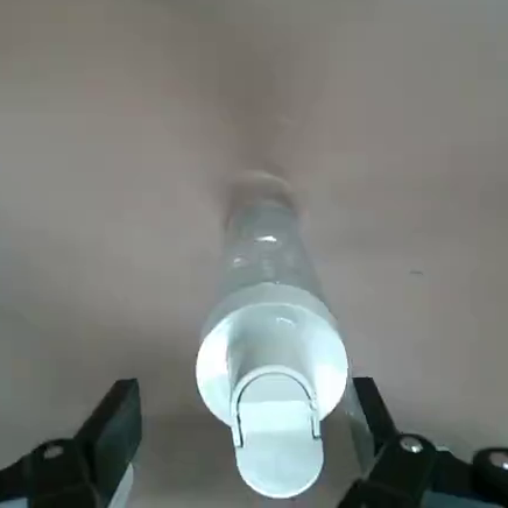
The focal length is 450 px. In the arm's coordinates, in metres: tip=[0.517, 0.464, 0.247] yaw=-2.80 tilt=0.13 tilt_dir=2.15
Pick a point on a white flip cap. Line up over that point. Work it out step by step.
White flip cap: at (276, 425)
Going straight down, the gripper lands at: (249, 388)
Gap right in the picture ≈ 0.009 m
Gap up in the picture ≈ -0.005 m
Picture right, in the arm's axes = (cos(yaw), sin(yaw)) = (cos(-2.80), sin(-2.80)) = (-0.942, -0.335)
Picture up, in the arm's axes = (-sin(yaw), cos(yaw)) = (0.335, -0.942)
Move = gap right × picture right + gap up × picture up = 0.009 × (-0.942, -0.335) + (-0.005) × (0.335, -0.942) = (-0.010, 0.002) m
Goal = tip + move = (0.517, 0.464) + (-0.010, 0.002) = (0.507, 0.466) m
Distance to move = √((-0.010)² + 0.002²) = 0.010 m
Lined up to begin with (within 0.02 m)? 0.010 < 0.02, so yes
